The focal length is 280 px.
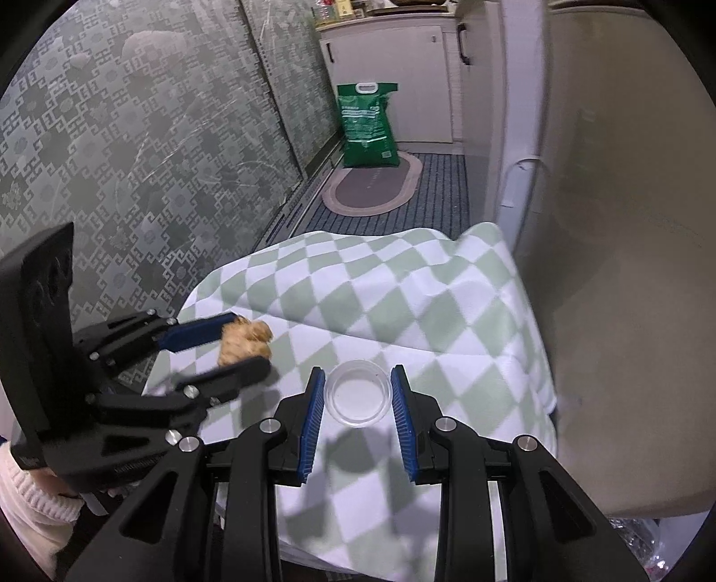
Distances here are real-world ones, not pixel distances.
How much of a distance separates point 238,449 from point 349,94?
4.400ft

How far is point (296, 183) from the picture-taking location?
943 mm

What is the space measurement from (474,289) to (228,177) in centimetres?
69.0

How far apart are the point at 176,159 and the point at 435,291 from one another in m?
0.61

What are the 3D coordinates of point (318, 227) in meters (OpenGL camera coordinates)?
(-0.143, 0.276, -0.985)

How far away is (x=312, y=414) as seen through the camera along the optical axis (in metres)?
0.09

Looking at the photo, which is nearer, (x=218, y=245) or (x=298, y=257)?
(x=298, y=257)

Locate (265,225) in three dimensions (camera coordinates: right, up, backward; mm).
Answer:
(-290, 241, -810)

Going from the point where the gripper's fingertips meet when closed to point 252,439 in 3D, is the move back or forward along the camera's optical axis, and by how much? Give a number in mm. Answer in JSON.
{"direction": "back", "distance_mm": 60}

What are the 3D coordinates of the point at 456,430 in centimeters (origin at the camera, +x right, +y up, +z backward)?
(3.1, -4.0, -7.5)

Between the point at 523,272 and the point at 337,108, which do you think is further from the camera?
the point at 337,108

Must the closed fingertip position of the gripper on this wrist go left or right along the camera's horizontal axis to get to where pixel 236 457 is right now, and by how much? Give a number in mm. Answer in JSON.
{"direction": "left", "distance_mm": 35}

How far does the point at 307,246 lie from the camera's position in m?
0.27

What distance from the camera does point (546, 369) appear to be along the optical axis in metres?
0.18

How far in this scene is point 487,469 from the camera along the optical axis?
0.06 m

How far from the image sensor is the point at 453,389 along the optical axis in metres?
0.15

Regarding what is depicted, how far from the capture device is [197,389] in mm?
111

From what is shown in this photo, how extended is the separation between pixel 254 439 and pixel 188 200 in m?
0.63

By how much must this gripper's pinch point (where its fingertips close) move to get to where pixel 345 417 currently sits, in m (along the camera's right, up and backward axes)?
(-0.007, -0.017, 0.009)

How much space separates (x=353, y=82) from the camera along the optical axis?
0.96 metres

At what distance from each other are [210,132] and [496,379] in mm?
745

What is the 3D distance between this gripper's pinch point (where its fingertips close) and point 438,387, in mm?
53

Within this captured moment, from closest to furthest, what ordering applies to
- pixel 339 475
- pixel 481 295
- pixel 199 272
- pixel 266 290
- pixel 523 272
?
pixel 339 475, pixel 481 295, pixel 266 290, pixel 523 272, pixel 199 272

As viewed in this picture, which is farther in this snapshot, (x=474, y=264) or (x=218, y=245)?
(x=218, y=245)

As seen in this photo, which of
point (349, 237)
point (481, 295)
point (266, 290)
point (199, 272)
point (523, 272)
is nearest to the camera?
point (481, 295)

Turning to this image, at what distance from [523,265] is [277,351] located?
423 mm

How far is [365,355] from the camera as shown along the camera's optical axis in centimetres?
18.0
